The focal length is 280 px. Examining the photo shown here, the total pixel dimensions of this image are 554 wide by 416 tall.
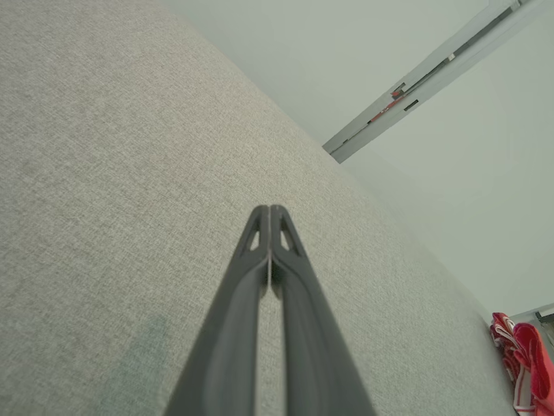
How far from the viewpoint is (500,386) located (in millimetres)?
419

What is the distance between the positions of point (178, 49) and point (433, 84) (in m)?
0.58

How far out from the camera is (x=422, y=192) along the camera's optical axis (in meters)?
0.81

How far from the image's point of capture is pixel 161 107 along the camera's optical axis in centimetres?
22.9

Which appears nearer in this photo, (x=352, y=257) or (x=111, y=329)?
(x=111, y=329)

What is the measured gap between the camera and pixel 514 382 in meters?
0.46

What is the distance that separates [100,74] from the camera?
204 millimetres

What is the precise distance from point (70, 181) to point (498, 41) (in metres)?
0.78

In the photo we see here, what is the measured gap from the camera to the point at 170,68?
10.62 inches

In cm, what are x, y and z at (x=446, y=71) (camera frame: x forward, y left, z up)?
(61.2, -37.3, 30.0)

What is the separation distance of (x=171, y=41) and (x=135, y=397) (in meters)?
0.33

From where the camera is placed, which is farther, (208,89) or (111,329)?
(208,89)

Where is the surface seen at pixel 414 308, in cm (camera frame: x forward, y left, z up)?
(34.2, -16.4, -12.0)

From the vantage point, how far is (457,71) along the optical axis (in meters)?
0.61

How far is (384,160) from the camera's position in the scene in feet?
2.50

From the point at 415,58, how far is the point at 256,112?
0.47m

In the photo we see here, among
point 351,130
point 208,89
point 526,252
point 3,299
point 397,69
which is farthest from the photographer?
point 526,252

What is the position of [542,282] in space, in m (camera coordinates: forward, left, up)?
(0.964, -0.903, -0.252)

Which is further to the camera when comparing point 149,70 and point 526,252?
point 526,252

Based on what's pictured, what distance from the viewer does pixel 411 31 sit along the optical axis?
57.6cm

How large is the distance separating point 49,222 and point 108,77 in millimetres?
133

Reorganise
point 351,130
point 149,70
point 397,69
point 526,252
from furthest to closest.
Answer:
point 526,252 > point 351,130 > point 397,69 > point 149,70

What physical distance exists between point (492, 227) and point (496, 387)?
0.59 m
